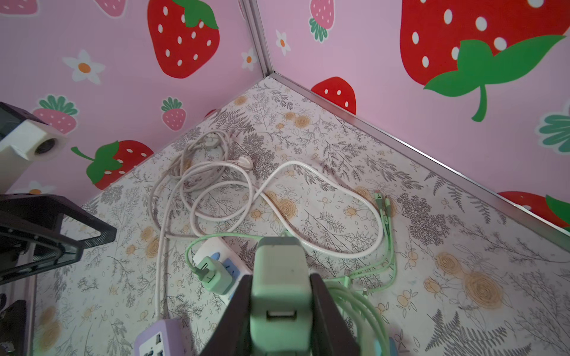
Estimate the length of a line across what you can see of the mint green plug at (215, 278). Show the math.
Real size ≈ 5.1 cm
Opposite edges: (201, 260), (225, 291)
Apparent size = √((225 − 201)² + (291 − 260)²) = 39 px
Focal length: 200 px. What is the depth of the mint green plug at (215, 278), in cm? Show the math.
Distance = focal length × real size ÷ apparent size = 200 × 5.1 ÷ 39 = 26.2 cm
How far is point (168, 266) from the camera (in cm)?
36.7
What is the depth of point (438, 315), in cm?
25.5
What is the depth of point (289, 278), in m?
0.08
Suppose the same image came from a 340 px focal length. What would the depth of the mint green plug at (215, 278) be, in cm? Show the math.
Distance = focal length × real size ÷ apparent size = 340 × 5.1 ÷ 39 = 44.5 cm
